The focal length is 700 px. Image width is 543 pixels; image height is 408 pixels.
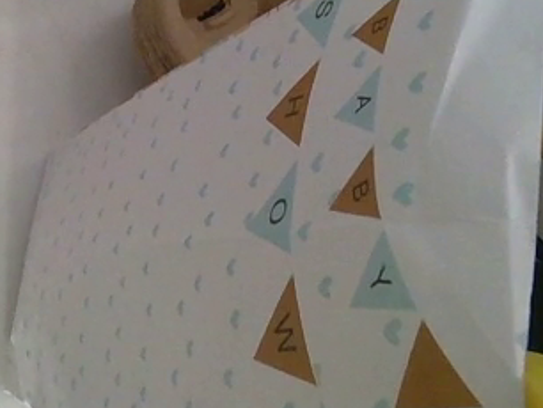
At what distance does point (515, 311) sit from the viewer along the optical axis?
92mm

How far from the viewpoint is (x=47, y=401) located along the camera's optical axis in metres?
0.228

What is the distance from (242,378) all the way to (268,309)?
15 mm

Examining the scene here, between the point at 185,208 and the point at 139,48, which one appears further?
the point at 139,48

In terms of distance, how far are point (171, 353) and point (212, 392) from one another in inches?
0.81

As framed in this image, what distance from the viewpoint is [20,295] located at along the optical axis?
0.286 metres

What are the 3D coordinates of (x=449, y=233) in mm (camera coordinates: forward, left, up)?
(98, -23, -4)

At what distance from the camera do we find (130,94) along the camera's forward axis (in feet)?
1.145

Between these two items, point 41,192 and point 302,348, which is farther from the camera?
point 41,192

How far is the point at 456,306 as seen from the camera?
9.5 centimetres

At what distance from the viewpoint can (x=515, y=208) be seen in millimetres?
96

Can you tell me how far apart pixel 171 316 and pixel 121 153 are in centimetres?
7.8

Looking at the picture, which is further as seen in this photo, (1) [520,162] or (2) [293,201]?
(2) [293,201]

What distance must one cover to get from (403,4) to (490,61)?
0.020 m

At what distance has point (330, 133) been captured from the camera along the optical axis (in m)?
0.121

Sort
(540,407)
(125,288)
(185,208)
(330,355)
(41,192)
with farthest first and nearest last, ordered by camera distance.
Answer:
1. (41,192)
2. (125,288)
3. (185,208)
4. (330,355)
5. (540,407)

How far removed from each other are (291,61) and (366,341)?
6.1 centimetres

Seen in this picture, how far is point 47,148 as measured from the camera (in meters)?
0.325

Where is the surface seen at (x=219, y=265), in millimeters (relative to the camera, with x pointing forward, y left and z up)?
(143, 11, -12)

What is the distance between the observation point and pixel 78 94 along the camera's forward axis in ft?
1.100

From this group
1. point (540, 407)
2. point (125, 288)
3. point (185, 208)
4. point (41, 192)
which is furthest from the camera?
point (41, 192)

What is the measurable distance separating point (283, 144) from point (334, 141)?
0.055 ft

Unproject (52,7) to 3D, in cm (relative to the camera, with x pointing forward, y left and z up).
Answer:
(33.2, 10.9, 9.8)
